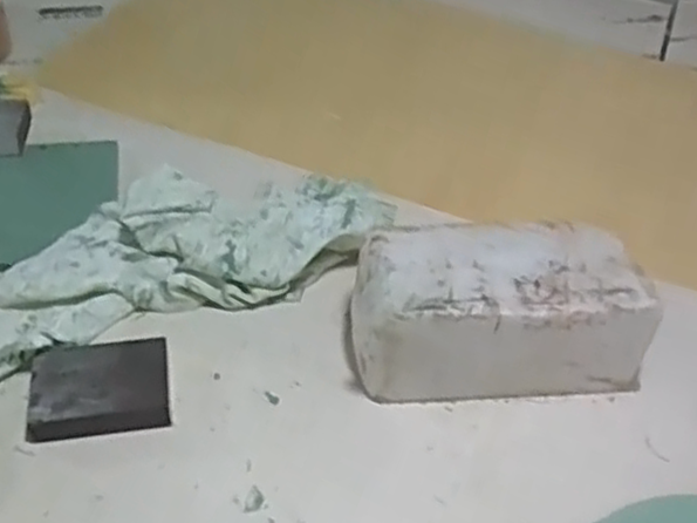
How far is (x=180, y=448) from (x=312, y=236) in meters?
0.208

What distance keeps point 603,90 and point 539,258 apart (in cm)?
49.0

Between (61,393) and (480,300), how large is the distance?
315 millimetres

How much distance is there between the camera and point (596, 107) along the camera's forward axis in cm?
100.6

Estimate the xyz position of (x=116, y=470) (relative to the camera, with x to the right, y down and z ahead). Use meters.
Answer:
(-0.166, 0.150, 0.591)

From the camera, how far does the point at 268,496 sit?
58.4cm

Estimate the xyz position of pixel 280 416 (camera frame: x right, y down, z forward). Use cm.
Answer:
(-5.2, 11.9, 63.3)

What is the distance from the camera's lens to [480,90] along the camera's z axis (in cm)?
101.2

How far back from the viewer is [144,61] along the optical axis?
95.3cm

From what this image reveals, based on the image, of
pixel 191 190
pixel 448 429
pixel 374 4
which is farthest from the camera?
pixel 374 4

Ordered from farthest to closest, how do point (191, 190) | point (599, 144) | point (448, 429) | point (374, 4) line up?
point (374, 4) > point (599, 144) > point (191, 190) > point (448, 429)

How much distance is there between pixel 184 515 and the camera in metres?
0.566

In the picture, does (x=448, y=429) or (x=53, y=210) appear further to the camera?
(x=53, y=210)

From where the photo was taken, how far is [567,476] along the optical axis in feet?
2.056

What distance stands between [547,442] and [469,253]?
0.528 ft

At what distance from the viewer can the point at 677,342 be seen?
2.343 feet

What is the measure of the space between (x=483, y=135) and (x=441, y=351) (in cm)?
41.4

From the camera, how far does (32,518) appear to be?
21.89 inches

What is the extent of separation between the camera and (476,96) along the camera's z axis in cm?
100.5

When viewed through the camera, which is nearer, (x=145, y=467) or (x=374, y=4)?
(x=145, y=467)

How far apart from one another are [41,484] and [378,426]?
247 millimetres

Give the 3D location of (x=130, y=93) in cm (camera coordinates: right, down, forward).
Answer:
(-24.2, -18.6, 91.3)

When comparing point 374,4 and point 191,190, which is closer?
point 191,190
